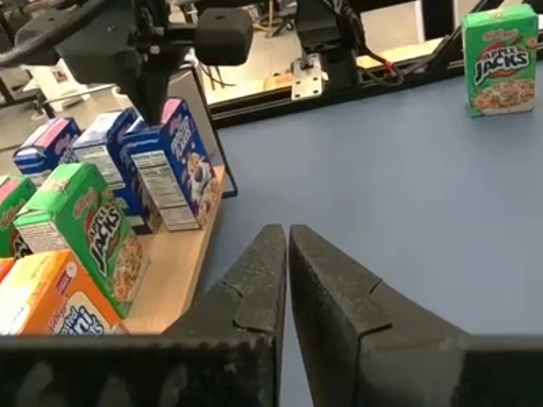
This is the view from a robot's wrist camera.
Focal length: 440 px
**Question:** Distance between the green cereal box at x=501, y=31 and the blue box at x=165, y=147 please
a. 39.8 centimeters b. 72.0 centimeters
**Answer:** a

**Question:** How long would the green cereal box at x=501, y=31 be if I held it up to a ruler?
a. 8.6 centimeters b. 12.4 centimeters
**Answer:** b

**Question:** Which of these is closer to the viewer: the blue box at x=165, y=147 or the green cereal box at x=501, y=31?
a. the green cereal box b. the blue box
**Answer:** b

